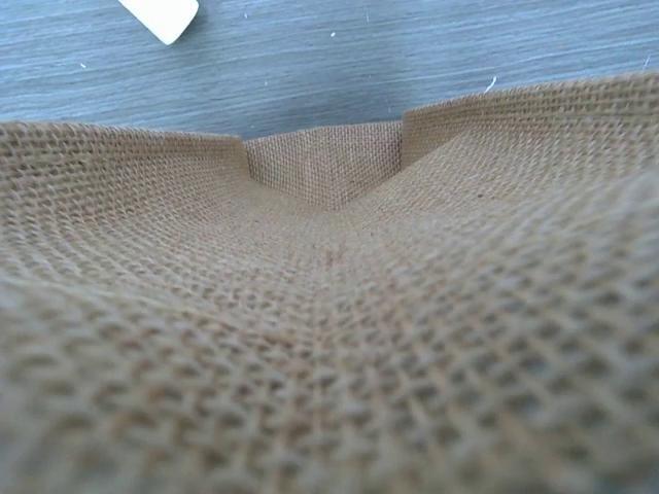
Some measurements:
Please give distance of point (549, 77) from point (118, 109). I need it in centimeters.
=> 26.7 centimeters
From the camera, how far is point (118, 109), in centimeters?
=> 24.9 centimeters
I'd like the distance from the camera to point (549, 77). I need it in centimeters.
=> 24.5 centimeters
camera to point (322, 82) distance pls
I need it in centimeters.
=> 24.6 centimeters
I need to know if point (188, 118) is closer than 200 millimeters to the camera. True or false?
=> false
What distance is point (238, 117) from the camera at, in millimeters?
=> 250 millimeters
